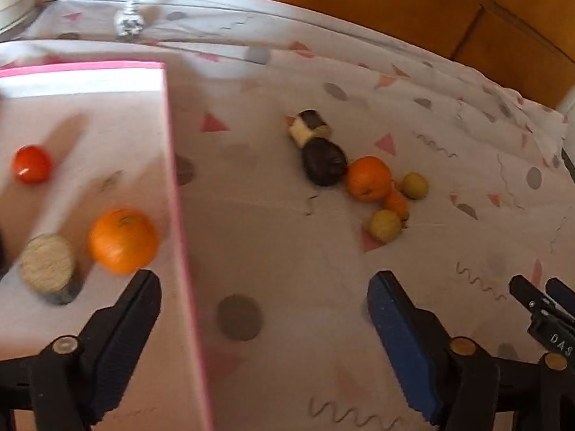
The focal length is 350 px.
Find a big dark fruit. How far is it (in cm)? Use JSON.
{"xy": [322, 158], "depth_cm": 28.4}
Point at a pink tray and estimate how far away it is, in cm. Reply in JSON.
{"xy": [101, 117], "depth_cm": 26.7}
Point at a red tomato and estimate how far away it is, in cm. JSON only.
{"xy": [32, 166], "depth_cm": 20.0}
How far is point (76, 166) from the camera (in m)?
0.233
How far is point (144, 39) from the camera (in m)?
0.357
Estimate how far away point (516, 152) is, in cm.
44.2
